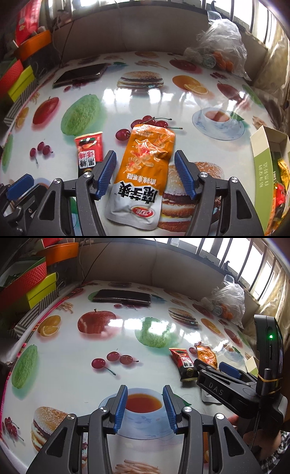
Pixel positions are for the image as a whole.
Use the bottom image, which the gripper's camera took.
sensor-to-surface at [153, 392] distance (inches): 5.7
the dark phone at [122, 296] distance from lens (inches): 10.7
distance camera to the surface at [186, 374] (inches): 6.3
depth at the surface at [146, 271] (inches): 14.6
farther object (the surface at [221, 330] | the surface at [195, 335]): surface at [221, 330]
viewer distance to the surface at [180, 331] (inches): 9.3
